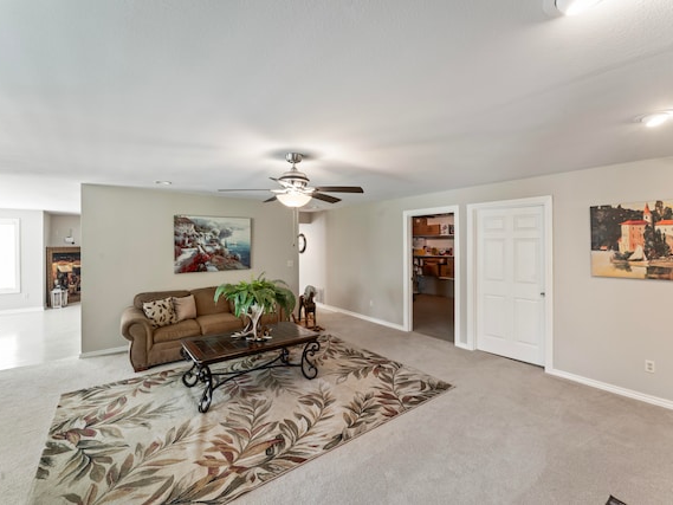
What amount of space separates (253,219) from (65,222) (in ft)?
20.2

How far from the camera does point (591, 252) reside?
337 centimetres

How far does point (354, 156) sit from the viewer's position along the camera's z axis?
2.98 metres

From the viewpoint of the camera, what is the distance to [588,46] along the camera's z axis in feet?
4.25

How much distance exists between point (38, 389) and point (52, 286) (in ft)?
19.7

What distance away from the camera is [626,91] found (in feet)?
5.54

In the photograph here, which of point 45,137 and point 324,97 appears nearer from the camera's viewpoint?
point 324,97

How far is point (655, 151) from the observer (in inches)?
109

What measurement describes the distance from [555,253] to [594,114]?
2118 millimetres

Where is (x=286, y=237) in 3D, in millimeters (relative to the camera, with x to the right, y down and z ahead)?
(-1013, -313, 6234)

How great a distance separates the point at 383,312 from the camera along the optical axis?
5945 mm

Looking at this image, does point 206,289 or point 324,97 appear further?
point 206,289

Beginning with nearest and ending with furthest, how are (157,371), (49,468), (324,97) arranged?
(324,97)
(49,468)
(157,371)

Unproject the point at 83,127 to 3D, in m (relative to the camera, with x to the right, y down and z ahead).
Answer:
(-1.88, -0.93, 2.29)

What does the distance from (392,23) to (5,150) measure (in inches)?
143

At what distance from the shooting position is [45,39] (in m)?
1.31

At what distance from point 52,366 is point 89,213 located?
6.81ft

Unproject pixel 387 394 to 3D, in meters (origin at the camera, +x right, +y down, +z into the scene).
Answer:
(0.54, 1.49, 3.18)

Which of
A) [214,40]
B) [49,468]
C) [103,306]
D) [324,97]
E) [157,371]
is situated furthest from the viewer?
[103,306]

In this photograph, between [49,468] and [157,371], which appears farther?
[157,371]

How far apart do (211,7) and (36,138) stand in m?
2.43

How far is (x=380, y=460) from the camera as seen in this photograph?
2.22 m

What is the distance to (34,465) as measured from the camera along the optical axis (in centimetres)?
221
